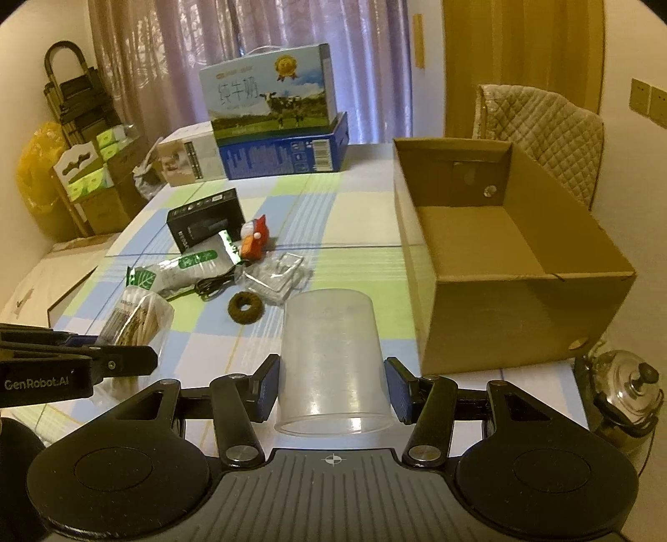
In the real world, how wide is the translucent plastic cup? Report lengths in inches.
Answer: roughly 1.7 inches
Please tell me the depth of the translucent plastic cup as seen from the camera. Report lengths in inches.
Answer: That's 4.6 inches.
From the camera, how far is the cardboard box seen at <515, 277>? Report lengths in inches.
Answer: The camera is 8.1 inches from the cardboard box seen at <515, 277>.
